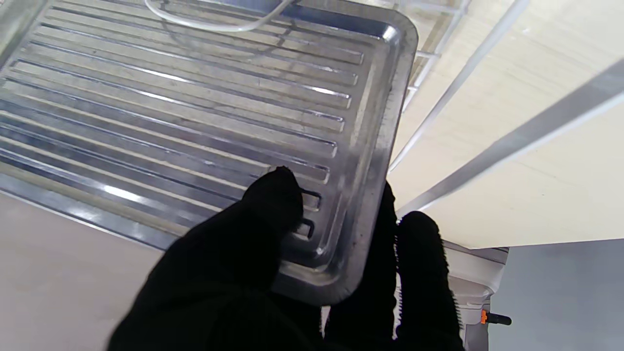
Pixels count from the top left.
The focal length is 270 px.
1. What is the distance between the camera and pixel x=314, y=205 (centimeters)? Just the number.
11.3
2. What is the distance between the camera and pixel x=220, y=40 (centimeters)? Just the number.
13.8
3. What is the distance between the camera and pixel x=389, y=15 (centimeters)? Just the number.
12.7
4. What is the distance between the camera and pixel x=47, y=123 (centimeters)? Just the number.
13.4
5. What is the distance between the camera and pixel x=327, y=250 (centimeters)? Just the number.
10.7
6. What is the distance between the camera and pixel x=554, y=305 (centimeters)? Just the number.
53.2
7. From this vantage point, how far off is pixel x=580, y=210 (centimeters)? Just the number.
29.4
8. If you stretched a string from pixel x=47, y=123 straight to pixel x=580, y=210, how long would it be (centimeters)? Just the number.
47.6
